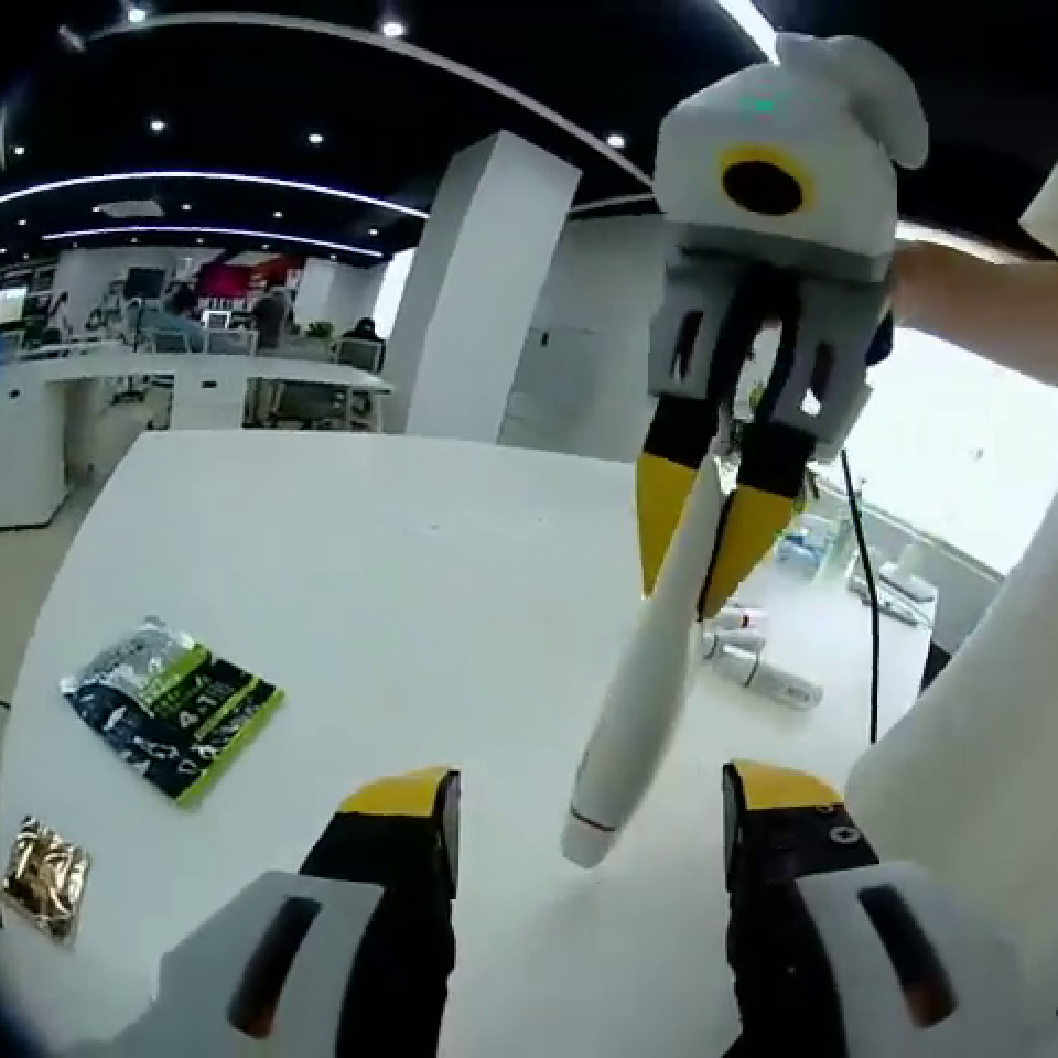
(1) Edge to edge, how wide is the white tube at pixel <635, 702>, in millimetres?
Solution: roughly 24 millimetres
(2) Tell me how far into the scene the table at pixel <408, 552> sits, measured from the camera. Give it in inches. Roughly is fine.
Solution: Approximately 20 inches.
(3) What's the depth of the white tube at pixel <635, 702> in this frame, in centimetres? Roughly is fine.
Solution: Maybe 15 centimetres.
